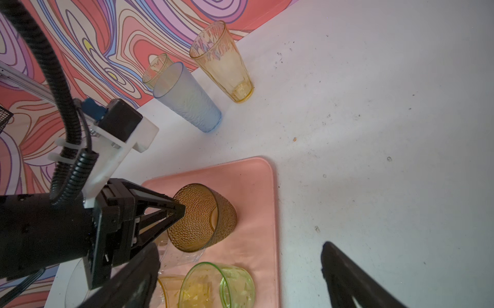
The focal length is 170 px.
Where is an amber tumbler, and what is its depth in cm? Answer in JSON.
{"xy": [215, 54], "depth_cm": 29.8}
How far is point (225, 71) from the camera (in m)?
0.329
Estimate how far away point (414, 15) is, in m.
0.278
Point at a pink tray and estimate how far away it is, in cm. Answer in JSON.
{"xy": [242, 180], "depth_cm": 31.8}
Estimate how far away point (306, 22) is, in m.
0.405
